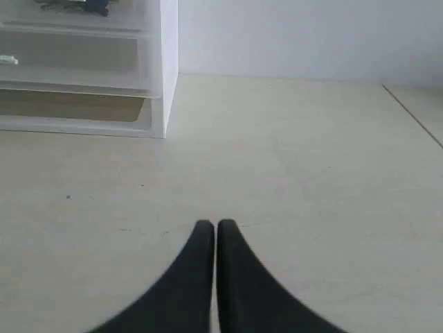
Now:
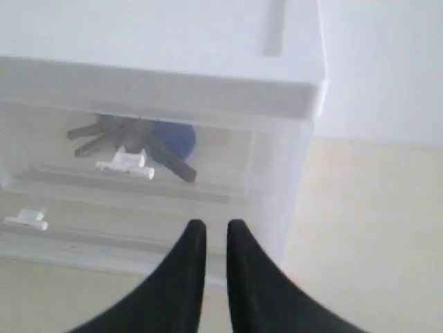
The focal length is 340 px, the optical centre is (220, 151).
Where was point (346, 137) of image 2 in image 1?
[218, 77]
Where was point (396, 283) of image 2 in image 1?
[236, 129]
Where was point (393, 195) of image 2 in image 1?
[242, 99]
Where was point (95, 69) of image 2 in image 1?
out of view
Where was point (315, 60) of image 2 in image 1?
out of view
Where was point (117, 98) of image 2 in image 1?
out of view
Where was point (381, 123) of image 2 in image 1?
[238, 65]
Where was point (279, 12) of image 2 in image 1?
out of view
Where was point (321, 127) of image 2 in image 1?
[201, 70]
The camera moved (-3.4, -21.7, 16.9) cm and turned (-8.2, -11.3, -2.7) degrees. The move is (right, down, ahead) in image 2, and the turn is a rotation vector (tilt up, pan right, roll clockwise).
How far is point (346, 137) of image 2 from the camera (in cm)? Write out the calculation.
In image 1: (218, 77)
Lens distortion: small
Without the rotation = (218, 77) rotated by (8.2, 11.3, 2.7) degrees = (292, 23)
Disparity in y = 23 - 137 = -114 px
Pixels from centre = 23 - 151 = -128 px
Depth = (focal length * move down - pixels from centre * move ahead) / disparity = (340 * (-21.7) - (-128) * 16.9) / (-114) = (-7378 - (-2163.2)) / (-114) = -5214.8 / (-114) = 45.7 cm
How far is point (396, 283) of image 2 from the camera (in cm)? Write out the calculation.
In image 1: (236, 129)
Lens distortion: small
Without the rotation = (236, 129) rotated by (8.2, 11.3, 2.7) degrees = (308, 80)
Disparity in y = 80 - 283 = -203 px
Pixels from centre = 80 - 151 = -71 px
Depth = (focal length * move down - pixels from centre * move ahead) / disparity = (340 * (-21.7) - (-71) * 16.9) / (-203) = (-7378 - (-1199.9)) / (-203) = -6178.1 / (-203) = 30.4 cm
